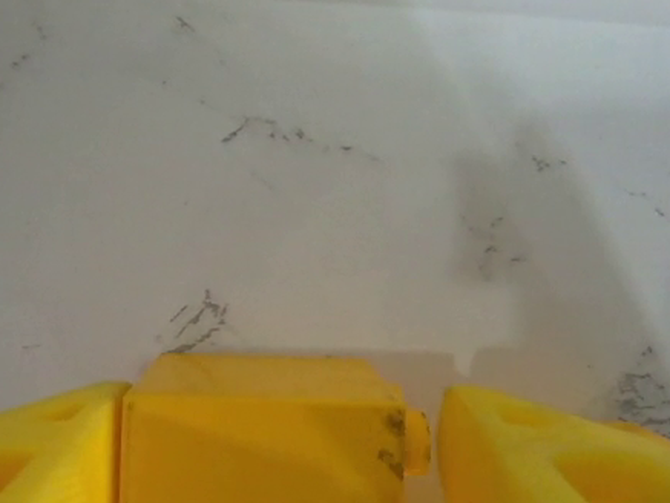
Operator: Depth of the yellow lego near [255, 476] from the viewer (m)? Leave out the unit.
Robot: 0.083
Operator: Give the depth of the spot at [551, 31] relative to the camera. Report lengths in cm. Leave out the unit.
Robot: 11.9
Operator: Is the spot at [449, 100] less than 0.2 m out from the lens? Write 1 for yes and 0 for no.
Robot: 1
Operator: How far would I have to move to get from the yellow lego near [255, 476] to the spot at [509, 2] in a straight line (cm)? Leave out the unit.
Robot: 9.7
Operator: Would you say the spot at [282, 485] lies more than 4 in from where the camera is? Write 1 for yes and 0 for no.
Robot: 0
